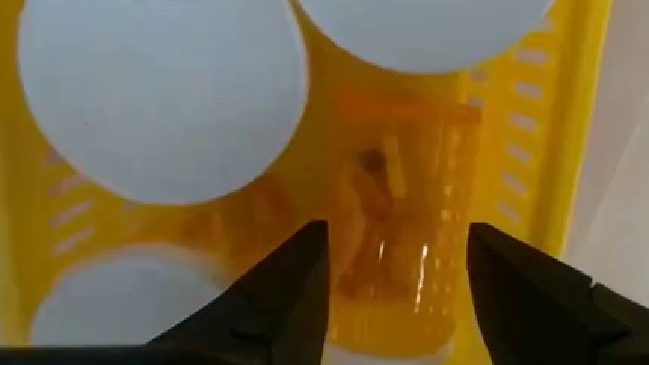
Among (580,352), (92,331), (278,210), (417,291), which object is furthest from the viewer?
(278,210)

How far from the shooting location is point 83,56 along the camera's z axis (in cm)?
7.6

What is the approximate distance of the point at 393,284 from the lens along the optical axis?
0.372 feet

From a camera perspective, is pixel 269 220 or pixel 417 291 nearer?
pixel 417 291

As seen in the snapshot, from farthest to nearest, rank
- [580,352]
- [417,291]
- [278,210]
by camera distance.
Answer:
[278,210] > [417,291] > [580,352]

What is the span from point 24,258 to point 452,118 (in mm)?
92

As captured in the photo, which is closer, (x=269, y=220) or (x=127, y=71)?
(x=127, y=71)

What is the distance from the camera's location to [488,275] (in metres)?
0.090

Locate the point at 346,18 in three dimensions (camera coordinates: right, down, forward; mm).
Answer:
(3, -25, 73)

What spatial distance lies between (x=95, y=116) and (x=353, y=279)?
64 millimetres

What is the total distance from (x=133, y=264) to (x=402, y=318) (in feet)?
0.196

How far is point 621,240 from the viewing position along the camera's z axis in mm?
155

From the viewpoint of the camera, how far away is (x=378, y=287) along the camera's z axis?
0.113m

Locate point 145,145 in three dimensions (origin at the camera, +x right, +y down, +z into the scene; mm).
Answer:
(-29, -6, 81)

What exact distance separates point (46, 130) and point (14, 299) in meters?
0.039

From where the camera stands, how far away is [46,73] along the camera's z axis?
0.077 m

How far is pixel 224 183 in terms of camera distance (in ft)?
0.269

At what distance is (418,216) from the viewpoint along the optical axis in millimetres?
111

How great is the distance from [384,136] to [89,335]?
0.228 ft

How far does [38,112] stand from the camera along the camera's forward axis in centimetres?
7.9

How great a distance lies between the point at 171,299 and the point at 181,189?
2.1 centimetres

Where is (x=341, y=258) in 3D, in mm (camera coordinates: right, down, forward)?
(4, 17, 113)

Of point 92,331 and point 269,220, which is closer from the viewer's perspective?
point 92,331
